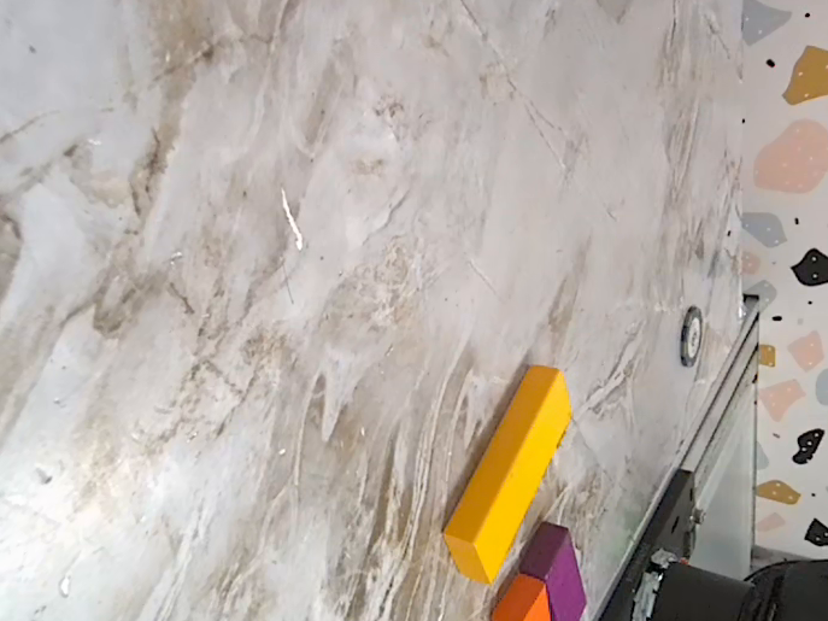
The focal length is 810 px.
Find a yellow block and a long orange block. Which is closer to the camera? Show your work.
Yellow block: at (493, 507), depth ≈ 32.7 cm
Long orange block: at (526, 617), depth ≈ 36.6 cm
Depths: 32.7 < 36.6
Closer to the camera: yellow block
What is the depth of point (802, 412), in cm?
74.2
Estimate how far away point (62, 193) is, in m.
0.18
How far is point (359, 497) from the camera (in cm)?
27.9
